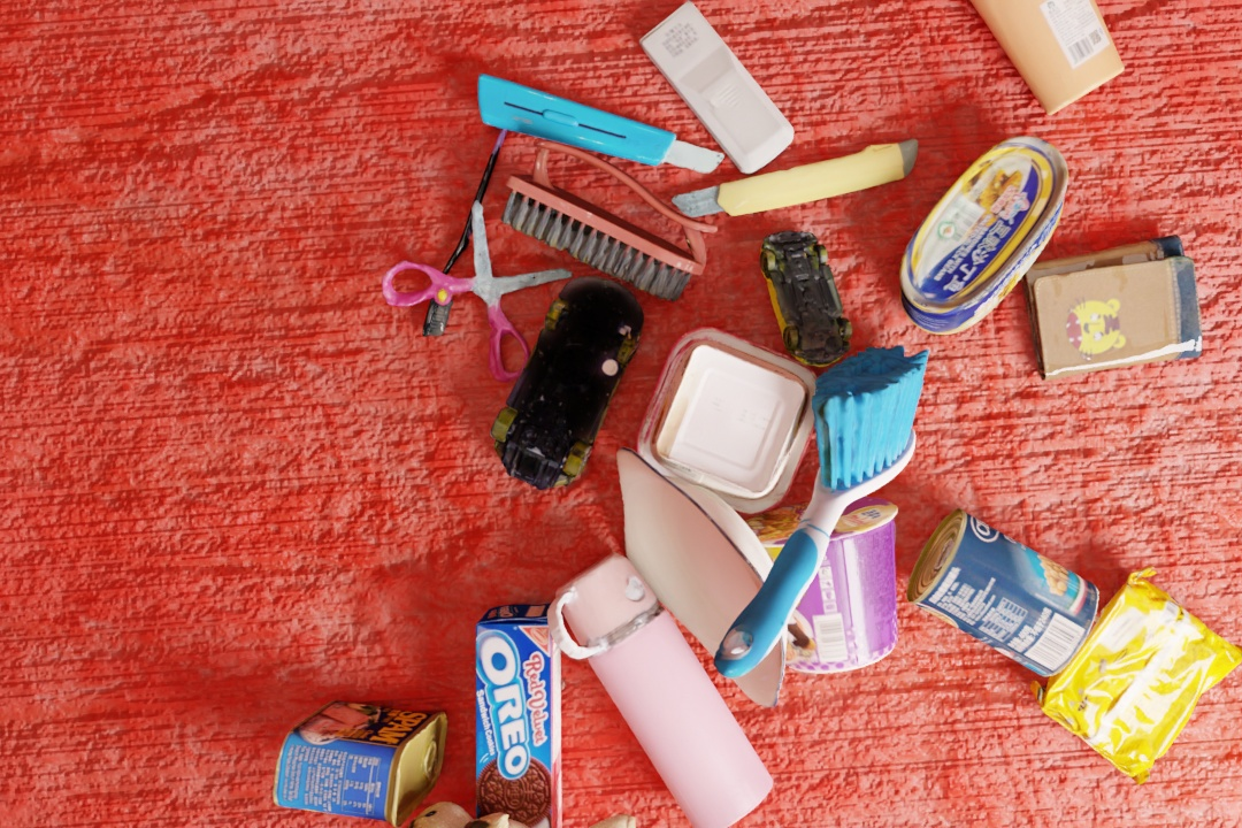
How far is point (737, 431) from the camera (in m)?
0.654
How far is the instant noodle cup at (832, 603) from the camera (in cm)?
72.7
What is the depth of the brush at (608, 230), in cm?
74.2
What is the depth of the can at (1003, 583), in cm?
73.7
